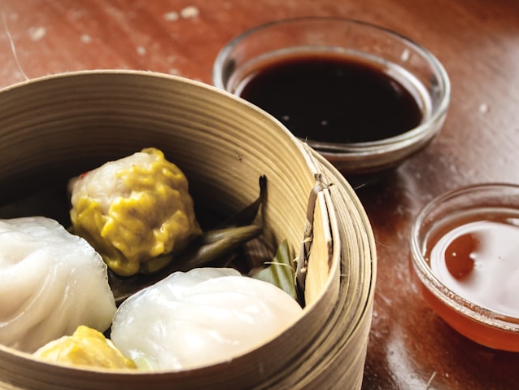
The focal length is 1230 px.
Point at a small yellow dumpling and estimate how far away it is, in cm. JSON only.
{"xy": [134, 211], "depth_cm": 34.8}
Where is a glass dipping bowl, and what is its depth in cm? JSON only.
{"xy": [359, 50], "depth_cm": 45.7}
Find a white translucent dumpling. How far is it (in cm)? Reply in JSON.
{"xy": [15, 278], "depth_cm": 32.6}
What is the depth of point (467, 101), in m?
0.46
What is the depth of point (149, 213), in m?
0.35
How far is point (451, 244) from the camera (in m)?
0.39
